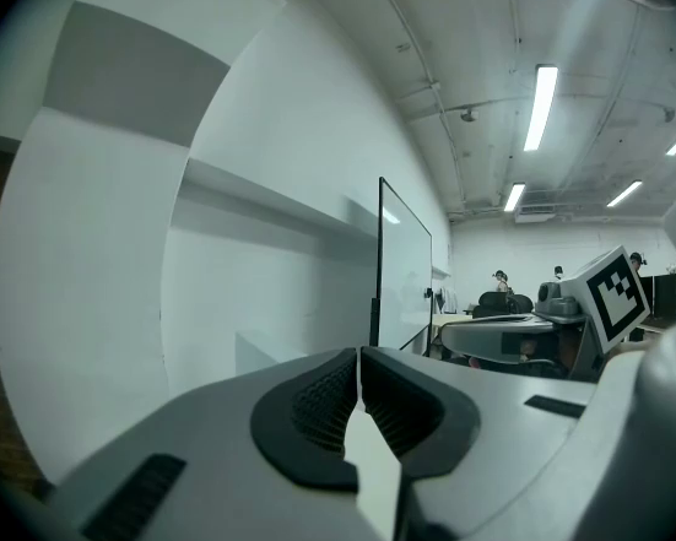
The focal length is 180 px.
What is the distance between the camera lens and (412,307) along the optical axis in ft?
3.815

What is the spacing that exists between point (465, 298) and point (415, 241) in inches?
144.65

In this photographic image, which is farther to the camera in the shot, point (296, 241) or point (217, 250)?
point (296, 241)

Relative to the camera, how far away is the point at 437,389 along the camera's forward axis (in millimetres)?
59

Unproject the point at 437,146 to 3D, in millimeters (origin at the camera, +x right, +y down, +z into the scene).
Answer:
(1349, -1710, 2029)

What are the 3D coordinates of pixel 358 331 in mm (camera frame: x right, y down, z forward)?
(135, 408, 1190)

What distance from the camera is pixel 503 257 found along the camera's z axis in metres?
3.378

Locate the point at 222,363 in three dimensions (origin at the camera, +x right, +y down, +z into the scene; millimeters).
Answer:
(-398, 322, 554)

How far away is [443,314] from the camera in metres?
2.693

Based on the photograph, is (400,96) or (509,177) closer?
(400,96)

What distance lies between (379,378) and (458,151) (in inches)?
130.50

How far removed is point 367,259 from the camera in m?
1.261

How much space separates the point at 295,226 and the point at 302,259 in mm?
152

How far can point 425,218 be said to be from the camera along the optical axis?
209.0cm

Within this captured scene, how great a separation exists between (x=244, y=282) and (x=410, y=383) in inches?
26.35

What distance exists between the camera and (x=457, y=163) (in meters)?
2.281

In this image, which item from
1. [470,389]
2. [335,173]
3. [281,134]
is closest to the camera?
[470,389]

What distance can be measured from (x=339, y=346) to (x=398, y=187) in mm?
1271

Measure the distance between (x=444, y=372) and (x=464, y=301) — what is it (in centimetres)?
478.4

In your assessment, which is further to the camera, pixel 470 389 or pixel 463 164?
pixel 463 164

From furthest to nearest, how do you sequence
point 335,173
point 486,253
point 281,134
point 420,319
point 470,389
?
point 486,253 > point 420,319 > point 335,173 > point 281,134 > point 470,389

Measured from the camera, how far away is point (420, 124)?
1.717 m

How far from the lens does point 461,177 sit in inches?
107.08
